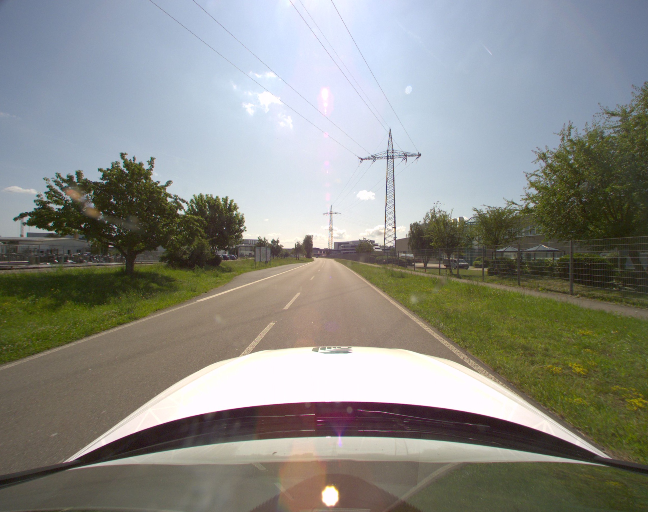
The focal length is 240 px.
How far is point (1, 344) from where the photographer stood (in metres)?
3.88

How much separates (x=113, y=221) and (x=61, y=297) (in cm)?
430

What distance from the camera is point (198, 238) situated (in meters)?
13.0

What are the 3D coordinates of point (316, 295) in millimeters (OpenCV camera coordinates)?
(-476, 1561, 9267)

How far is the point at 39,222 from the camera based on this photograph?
8996mm

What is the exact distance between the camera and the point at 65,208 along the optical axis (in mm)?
10310

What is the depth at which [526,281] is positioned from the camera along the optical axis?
12.2 meters

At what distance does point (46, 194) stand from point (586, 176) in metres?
21.6

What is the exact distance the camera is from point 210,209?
76.5 feet

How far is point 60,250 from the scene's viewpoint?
63445 mm

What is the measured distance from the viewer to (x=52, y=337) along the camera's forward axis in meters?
4.46

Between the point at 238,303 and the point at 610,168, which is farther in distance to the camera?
the point at 610,168

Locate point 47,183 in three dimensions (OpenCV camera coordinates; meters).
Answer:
(-11.51, -2.86, 9.94)

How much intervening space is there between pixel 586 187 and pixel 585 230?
1872 millimetres

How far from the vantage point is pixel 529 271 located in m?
14.4

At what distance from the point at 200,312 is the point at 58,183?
944 centimetres

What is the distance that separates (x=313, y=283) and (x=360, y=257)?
149ft

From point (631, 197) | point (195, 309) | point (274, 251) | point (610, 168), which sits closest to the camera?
point (195, 309)

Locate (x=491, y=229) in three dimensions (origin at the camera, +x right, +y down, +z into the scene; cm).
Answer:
(1032, -159, 1536)

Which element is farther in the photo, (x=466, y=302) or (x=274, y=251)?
(x=274, y=251)

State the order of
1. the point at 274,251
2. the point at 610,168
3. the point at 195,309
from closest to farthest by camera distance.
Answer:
the point at 195,309 → the point at 610,168 → the point at 274,251

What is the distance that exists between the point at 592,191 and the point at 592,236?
6.52 feet

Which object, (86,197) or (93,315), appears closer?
(93,315)
